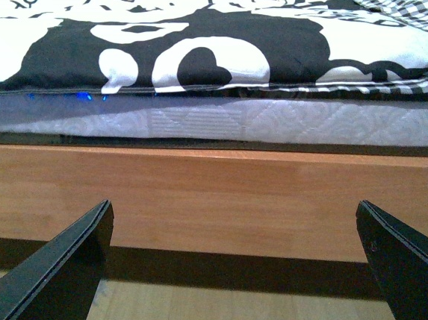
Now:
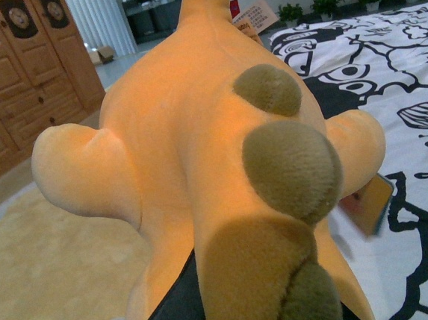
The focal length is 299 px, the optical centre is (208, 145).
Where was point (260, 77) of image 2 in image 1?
moved
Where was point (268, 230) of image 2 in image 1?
moved
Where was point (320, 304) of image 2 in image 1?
on the gripper
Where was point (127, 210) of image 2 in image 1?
moved
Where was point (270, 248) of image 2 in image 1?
moved
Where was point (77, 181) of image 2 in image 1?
out of view
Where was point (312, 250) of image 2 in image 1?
on the gripper
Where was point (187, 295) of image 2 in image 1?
on the gripper
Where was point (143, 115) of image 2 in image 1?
out of view
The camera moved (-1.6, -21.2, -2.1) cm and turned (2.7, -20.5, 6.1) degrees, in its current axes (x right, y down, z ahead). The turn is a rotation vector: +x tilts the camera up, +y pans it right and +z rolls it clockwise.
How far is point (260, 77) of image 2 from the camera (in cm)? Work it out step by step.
Same point in image 1: it moved, so can't triangulate
Depth by eye: about 7.1 cm
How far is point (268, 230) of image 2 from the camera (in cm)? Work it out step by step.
Same point in image 1: it moved, so can't triangulate
Depth by eye: about 5.6 cm
